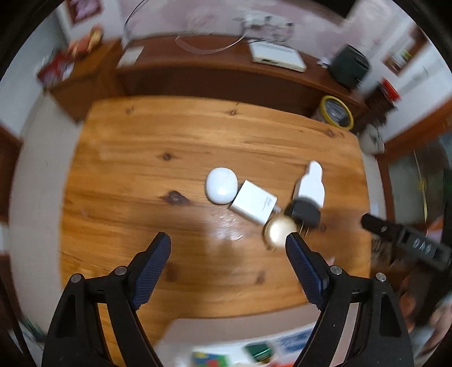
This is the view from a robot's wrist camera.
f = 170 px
the white charger block near <253, 201> distance from viewpoint: 9.4 in
the white charger block near <253, 201> width: 2.1 in
